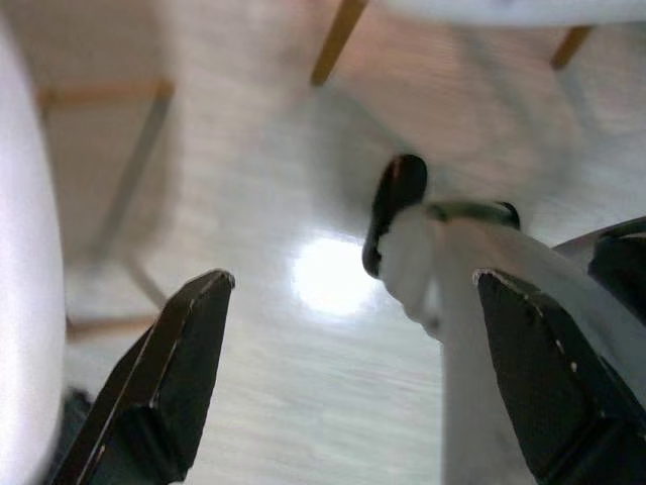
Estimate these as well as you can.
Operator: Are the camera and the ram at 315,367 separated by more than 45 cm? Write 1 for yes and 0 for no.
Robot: I can't see the ram here.
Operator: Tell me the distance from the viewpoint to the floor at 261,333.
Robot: 68.1 cm
